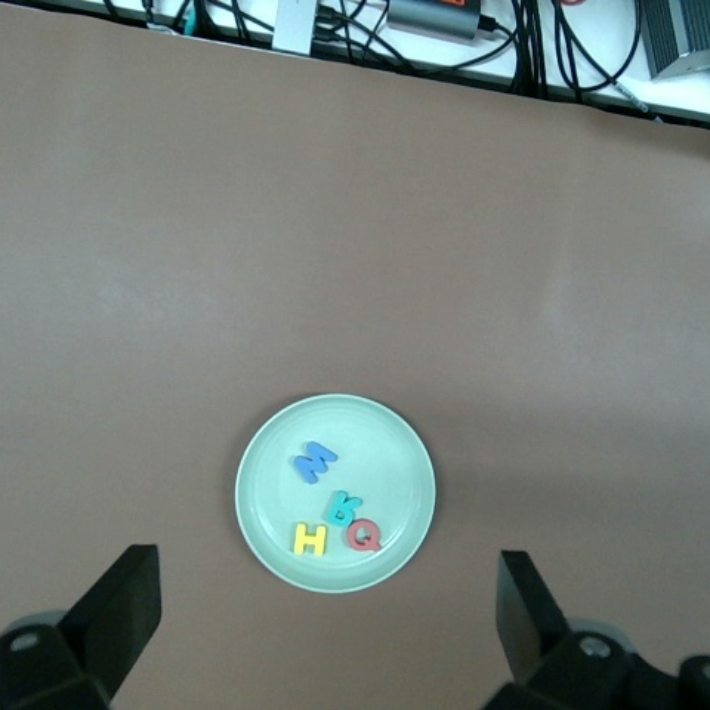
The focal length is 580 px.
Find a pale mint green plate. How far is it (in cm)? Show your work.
Pixel: (383, 465)
Edges: (235, 493), (435, 493)
Size in pixels = 435 - 235 = 200 px
Real size ≈ 20.0 cm
Depth = focal length * real size / size in pixels = 580 * 20.0 / 200 = 58.0 cm
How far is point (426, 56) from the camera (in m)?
0.601
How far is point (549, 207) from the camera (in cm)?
61.3
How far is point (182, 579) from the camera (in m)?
0.583
